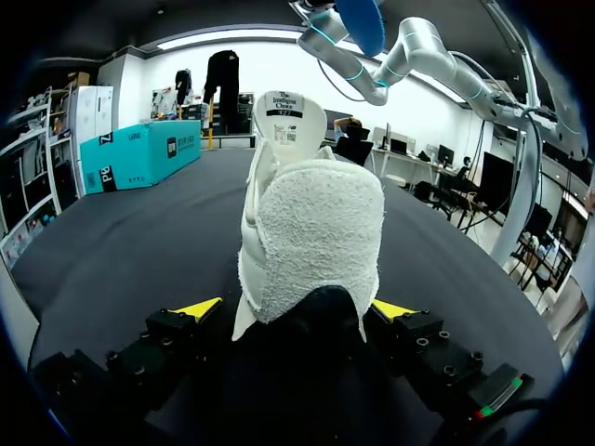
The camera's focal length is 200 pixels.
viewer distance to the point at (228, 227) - 0.25 metres.
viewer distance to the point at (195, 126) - 0.59 metres.
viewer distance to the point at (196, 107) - 2.14 metres.
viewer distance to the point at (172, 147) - 0.44 metres.
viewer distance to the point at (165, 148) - 0.40 metres.
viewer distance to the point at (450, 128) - 3.01 metres.
